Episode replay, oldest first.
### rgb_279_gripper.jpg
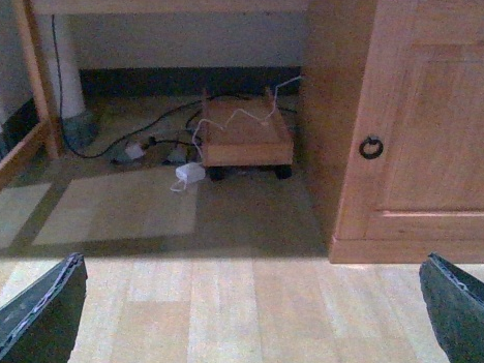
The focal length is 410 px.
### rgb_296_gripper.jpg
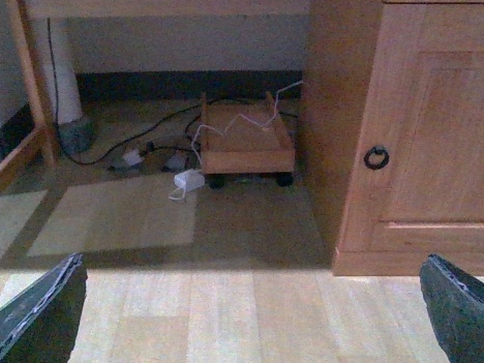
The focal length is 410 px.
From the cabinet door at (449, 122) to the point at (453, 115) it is 0.5 inches.
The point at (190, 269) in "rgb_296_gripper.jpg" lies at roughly 34.5 inches from the camera.
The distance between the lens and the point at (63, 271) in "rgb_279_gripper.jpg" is 3.4 inches.
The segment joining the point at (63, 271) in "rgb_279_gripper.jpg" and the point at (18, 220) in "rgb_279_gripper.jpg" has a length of 40.8 inches.
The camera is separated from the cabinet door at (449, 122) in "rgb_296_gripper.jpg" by 27.9 inches.
